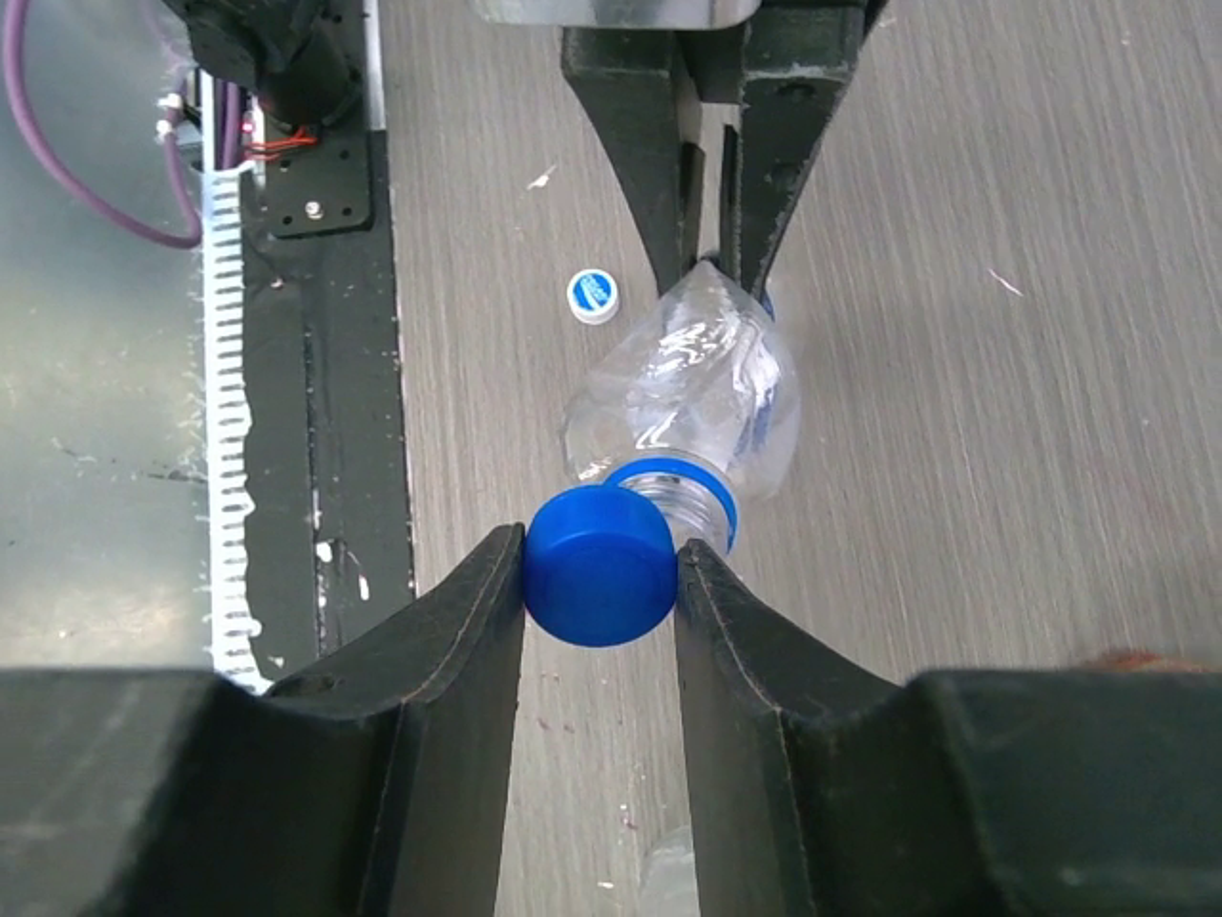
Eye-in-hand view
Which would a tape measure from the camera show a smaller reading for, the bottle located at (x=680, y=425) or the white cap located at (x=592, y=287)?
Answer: the bottle
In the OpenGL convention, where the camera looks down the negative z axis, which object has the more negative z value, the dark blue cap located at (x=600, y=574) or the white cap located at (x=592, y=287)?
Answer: the white cap
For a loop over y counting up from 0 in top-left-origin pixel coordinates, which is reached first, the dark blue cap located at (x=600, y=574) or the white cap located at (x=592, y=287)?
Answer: the white cap
